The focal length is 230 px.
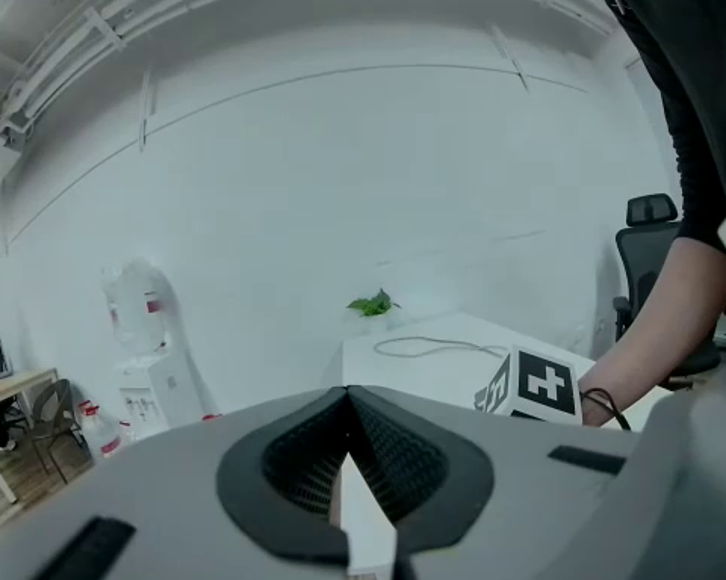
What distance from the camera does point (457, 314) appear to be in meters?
1.097

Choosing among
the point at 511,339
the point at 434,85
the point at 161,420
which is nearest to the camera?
the point at 511,339

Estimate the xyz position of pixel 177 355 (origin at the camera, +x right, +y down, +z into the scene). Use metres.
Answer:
(-0.964, 0.361, 0.960)

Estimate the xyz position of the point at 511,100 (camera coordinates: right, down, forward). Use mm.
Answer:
(974, -1175, 1055)

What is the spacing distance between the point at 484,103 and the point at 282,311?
5.420 feet

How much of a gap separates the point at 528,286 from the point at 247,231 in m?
1.534

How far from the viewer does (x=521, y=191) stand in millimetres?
1110

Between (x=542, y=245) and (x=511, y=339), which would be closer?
(x=511, y=339)

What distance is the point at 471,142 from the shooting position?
1059mm

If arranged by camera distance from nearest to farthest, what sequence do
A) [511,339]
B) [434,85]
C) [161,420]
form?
[511,339] → [161,420] → [434,85]

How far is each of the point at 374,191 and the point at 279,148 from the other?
1.739 feet

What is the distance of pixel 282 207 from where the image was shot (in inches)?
39.77

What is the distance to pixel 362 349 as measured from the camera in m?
0.885

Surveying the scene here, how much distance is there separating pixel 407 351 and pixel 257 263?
2.568ft

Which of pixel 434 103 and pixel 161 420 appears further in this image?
pixel 434 103

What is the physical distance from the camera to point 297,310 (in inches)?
41.83

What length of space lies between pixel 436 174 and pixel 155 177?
1.571m

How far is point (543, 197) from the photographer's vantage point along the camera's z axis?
1128 millimetres

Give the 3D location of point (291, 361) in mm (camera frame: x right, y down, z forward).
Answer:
(-355, 365, 1084)

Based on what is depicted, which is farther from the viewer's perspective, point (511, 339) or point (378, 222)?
point (378, 222)

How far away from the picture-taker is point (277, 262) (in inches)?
40.67

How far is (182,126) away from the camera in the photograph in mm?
900

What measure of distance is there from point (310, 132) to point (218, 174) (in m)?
0.528
